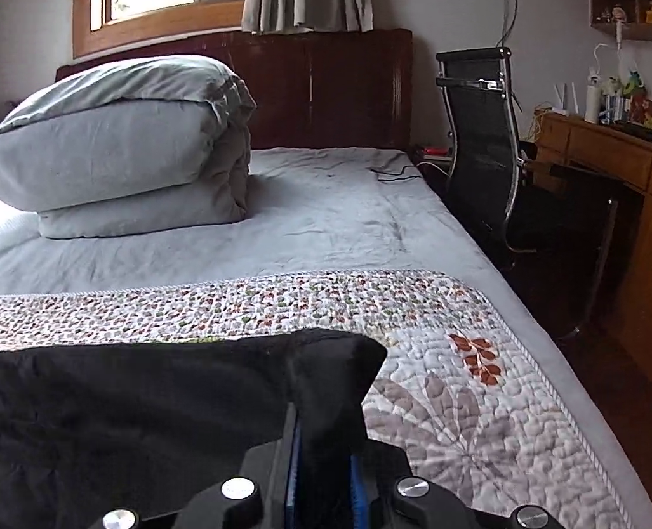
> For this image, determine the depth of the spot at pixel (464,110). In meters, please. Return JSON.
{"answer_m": 1.255}
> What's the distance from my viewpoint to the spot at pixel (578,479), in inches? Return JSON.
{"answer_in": 10.4}
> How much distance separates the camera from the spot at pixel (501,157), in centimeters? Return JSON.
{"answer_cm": 115.5}
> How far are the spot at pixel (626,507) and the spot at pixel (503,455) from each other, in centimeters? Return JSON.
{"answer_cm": 14.0}
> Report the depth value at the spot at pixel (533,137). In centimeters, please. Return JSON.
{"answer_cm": 176.6}
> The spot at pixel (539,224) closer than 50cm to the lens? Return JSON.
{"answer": false}
